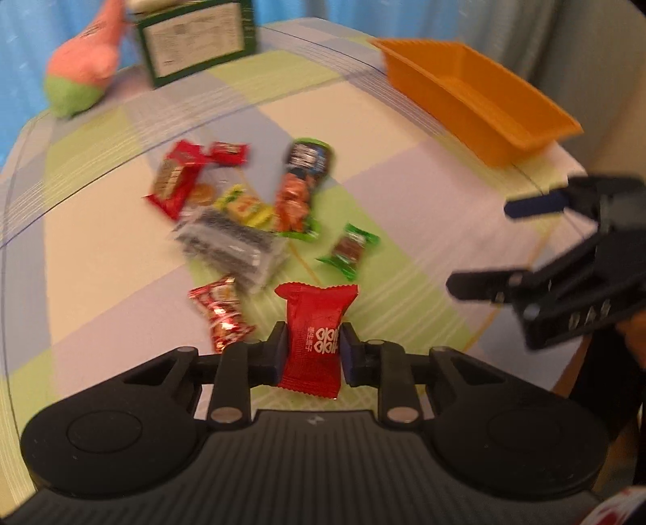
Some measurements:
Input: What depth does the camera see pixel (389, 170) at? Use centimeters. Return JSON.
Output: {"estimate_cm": 28.1}
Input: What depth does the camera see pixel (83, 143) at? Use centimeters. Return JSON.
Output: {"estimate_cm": 31.0}
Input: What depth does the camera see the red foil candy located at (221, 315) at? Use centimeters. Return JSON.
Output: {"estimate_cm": 18.0}
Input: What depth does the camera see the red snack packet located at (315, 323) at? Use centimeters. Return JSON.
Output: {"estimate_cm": 15.0}
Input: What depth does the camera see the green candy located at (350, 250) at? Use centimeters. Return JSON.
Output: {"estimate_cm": 21.1}
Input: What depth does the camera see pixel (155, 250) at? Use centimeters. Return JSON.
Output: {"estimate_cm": 22.3}
